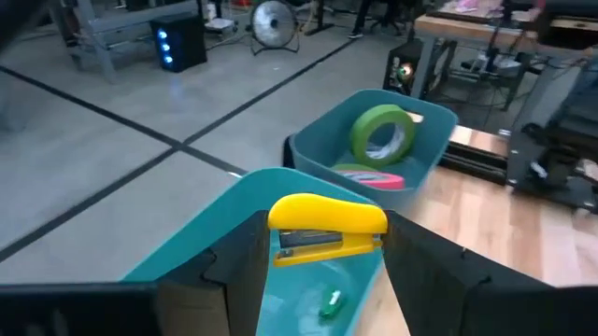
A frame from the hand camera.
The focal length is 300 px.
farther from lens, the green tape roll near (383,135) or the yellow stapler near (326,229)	The green tape roll.
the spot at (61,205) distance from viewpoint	5.3 ft.
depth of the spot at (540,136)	1.6 ft.
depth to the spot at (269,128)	7.5 ft.
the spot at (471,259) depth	0.2 ft.
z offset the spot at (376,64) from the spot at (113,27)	1.6 ft.
